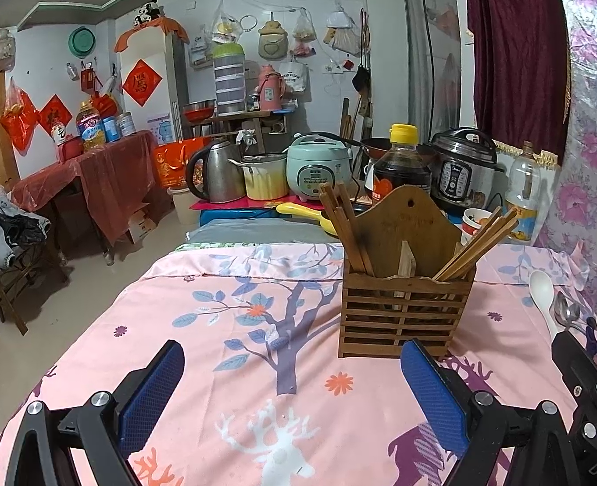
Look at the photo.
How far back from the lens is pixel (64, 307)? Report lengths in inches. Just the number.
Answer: 44.6
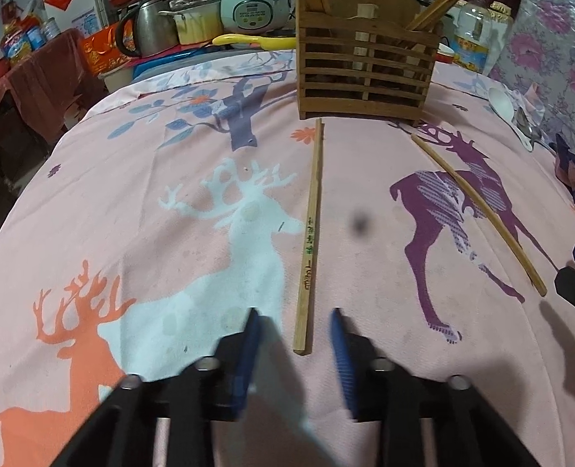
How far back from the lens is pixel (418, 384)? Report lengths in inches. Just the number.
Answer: 2.4
